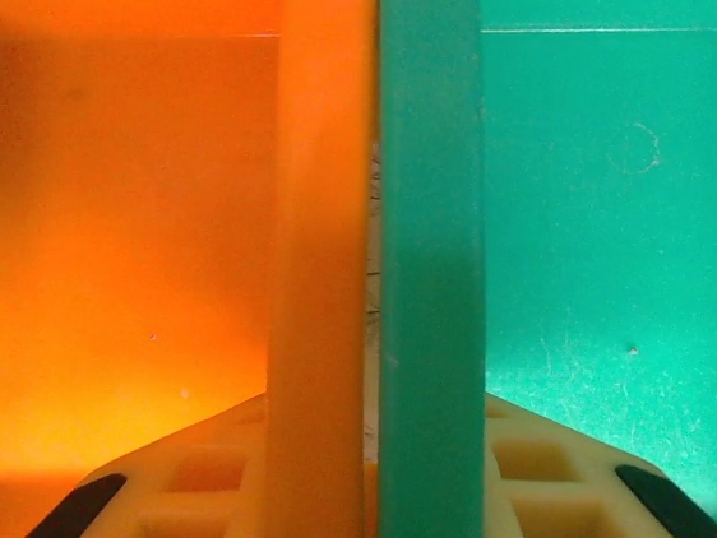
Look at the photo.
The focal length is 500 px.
The distance from the camera to the orange bin at x=112, y=244 is 12.3 cm.
Lining my fingers up with the orange bin at x=112, y=244 takes a sideways move of 6.3 cm left.
Pointing the TCP at the orange bin at x=112, y=244 means moving it in the image up.
